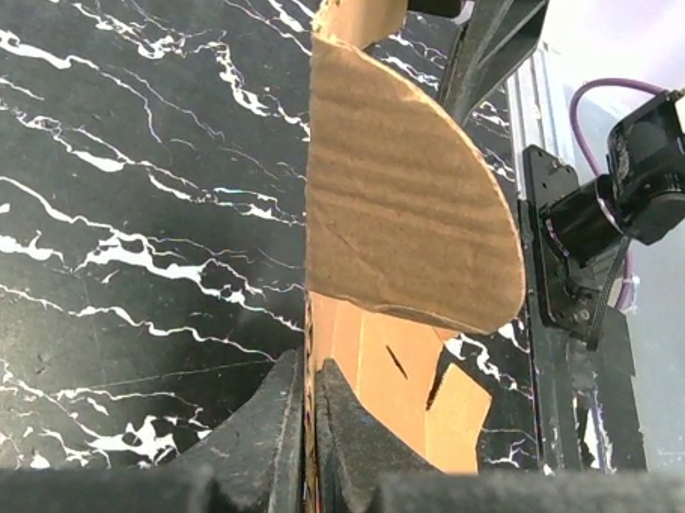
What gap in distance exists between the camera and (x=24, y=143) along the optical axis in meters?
0.315

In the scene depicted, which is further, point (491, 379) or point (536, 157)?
point (536, 157)

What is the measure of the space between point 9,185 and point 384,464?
29.1 centimetres

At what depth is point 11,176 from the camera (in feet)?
0.992

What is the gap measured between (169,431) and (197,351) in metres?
0.046

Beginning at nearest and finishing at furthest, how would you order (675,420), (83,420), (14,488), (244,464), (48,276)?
(14,488) → (244,464) → (83,420) → (48,276) → (675,420)

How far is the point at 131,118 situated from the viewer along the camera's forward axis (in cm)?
36.2

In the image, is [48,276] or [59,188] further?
[59,188]

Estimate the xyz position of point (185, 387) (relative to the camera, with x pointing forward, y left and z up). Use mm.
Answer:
(302, 82, -68)

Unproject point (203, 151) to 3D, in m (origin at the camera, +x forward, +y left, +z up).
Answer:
(0.380, 0.089, 0.067)

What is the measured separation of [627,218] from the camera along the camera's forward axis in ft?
1.567

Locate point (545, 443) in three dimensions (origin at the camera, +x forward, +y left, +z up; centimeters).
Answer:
(43.0, -14.9, -13.7)

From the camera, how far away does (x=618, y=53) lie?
29.14 inches

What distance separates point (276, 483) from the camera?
7.0cm

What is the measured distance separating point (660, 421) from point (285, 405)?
521 mm

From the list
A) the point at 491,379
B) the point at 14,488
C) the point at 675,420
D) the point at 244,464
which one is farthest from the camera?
the point at 675,420

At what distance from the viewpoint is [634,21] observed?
27.80 inches

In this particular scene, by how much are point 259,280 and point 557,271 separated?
29.0 centimetres

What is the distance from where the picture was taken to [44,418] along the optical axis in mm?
258

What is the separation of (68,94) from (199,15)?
0.436ft

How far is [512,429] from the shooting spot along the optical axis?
417mm

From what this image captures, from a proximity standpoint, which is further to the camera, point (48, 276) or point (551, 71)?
point (551, 71)
